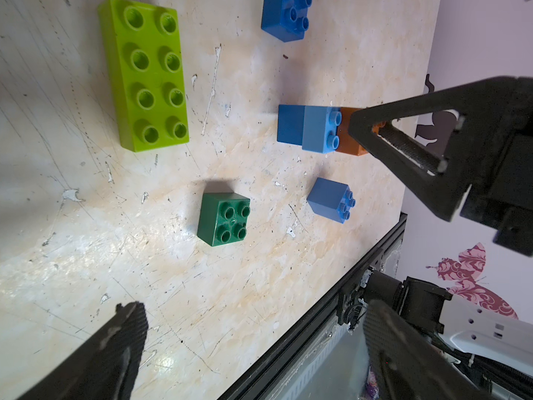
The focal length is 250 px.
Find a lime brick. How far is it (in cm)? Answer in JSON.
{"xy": [146, 75], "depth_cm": 11.9}
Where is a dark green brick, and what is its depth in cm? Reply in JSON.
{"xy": [224, 220], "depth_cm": 17.7}
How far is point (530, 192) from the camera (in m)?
0.10
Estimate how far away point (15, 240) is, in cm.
11.1
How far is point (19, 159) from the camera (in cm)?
10.7
